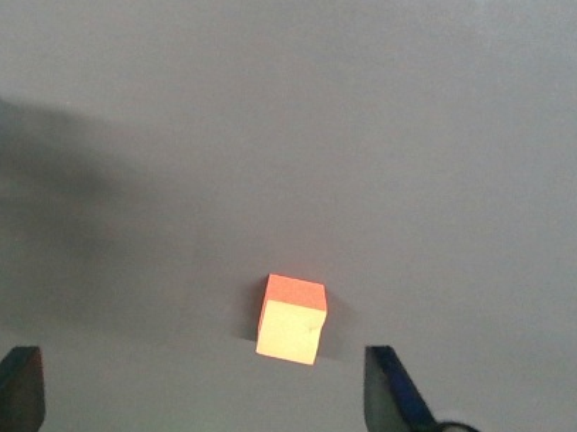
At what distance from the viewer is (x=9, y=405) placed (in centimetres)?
12.8

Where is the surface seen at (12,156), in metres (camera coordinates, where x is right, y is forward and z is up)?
(-0.302, 0.567, 0.065)

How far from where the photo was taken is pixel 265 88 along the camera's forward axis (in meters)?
0.546

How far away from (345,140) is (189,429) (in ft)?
1.292

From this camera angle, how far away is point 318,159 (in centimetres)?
56.9

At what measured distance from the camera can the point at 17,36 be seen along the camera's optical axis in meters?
0.527

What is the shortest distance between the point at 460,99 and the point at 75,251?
0.438 m

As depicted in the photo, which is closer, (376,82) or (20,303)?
(376,82)

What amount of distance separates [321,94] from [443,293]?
0.252 m

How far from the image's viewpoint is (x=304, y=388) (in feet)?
2.143

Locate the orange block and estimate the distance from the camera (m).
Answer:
(291, 319), 0.557 m

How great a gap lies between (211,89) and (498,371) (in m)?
0.439

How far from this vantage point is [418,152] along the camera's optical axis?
56.7cm

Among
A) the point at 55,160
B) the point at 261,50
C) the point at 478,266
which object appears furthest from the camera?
the point at 478,266

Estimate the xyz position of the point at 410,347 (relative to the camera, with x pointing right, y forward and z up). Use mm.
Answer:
(132, 636, -144)

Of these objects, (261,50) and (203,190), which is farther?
(203,190)

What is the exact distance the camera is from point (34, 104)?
1.803ft

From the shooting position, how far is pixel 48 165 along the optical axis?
1.871 ft
